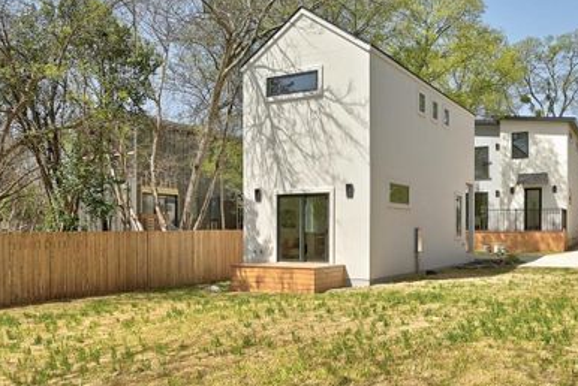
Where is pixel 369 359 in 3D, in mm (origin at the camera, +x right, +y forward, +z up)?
(817, 6048, -1706)

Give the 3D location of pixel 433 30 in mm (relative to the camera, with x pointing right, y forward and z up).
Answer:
(6690, 28690, 7401)

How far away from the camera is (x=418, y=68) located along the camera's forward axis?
2883 centimetres

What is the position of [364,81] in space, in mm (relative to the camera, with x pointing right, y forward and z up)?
(1708, 13887, 2460)

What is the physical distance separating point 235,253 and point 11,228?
9.49 meters

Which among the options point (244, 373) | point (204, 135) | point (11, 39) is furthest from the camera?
point (204, 135)

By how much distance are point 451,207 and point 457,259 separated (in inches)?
67.5

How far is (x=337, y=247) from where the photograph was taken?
13975mm

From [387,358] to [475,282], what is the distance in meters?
7.96

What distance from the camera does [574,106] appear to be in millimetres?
41825

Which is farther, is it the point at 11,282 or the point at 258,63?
the point at 258,63

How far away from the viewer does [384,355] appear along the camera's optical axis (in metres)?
6.22

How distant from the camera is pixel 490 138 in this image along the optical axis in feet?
92.2

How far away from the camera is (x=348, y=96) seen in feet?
46.1

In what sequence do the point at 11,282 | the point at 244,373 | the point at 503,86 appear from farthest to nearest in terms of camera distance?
the point at 503,86 → the point at 11,282 → the point at 244,373

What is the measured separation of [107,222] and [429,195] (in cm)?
988

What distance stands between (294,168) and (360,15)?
13188 millimetres

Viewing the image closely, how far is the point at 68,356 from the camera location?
6.71 meters

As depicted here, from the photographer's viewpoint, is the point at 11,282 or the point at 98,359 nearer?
the point at 98,359

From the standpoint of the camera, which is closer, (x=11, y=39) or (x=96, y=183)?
(x=11, y=39)

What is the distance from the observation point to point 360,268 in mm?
13645

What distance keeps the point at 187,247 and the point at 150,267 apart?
1.37 metres

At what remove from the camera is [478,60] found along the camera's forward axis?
97.8 feet
